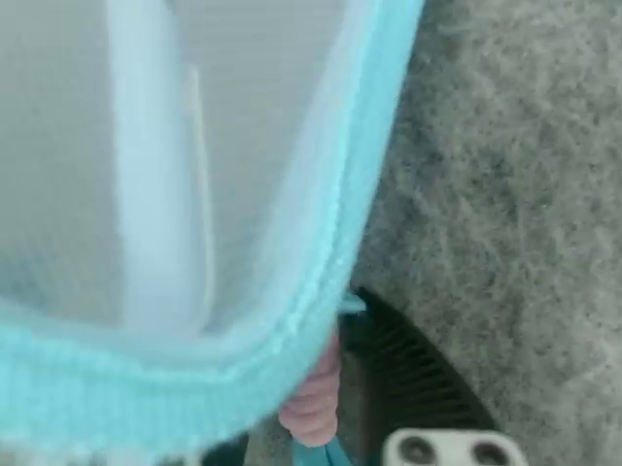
depth of the point at 568,59
Report lengths in cm. Spell it out.
Fourteen centimetres.

Is the point at 600,49 more distant from the camera than 9.3 centimetres?
Yes.

How far into the scene is the point at 519,78, counting from the camera, in cm? Spell it out.
Fourteen centimetres.

Guess how far the point at 595,117 is from the lens. Report lengths in cm. Spell it out.
Fourteen centimetres.

Along the viewing direction, how far away is the point at 551,340, in cm? Spell it out.
Fourteen centimetres.

Check: the point at 592,438 nearer than 7.2 centimetres to camera?
No.

What depth does the camera see the point at 535,381 at, in cm? Spell it out.
Fourteen centimetres.

